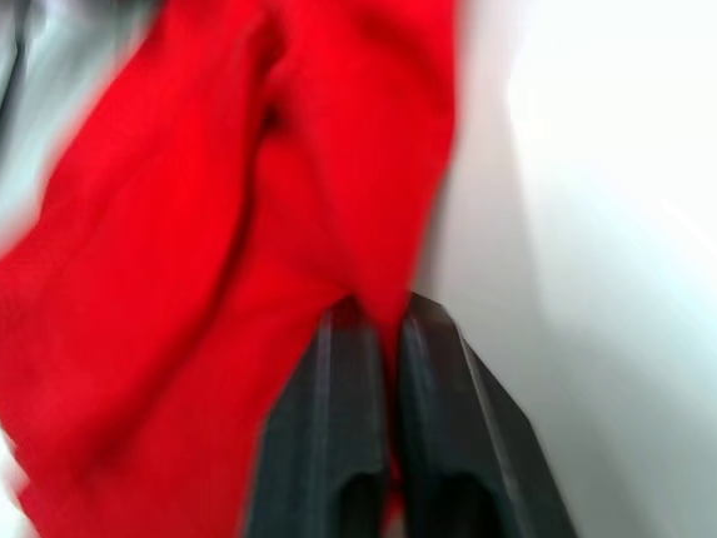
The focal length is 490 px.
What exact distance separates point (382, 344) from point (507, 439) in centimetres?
2.2

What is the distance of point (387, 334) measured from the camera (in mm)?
76

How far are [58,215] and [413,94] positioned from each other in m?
0.139

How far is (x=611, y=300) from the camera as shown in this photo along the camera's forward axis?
3.38 inches

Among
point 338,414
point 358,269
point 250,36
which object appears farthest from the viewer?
point 250,36

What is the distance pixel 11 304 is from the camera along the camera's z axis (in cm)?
16.8

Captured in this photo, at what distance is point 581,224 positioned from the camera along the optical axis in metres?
0.093

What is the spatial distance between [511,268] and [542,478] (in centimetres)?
4.5

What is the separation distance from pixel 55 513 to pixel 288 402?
100mm

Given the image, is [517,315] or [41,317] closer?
[517,315]

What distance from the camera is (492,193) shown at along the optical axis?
10.3 centimetres

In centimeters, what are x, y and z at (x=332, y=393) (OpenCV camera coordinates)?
(-0.3, 1.6, 6.4)

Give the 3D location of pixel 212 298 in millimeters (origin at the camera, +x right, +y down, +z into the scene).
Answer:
(-36, 7, 119)

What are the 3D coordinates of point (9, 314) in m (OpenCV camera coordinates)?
(-0.121, 0.016, 0.168)

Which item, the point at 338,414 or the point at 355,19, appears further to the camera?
the point at 355,19

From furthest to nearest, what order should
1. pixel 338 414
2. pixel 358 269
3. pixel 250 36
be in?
1. pixel 250 36
2. pixel 358 269
3. pixel 338 414

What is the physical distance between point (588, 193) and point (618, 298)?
0.022 m

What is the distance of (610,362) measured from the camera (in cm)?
8.2

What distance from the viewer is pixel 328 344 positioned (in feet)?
0.232

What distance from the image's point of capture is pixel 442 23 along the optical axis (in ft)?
0.353

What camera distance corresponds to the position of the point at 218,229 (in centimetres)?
12.5

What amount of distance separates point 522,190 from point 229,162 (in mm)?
74

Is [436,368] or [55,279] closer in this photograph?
[436,368]
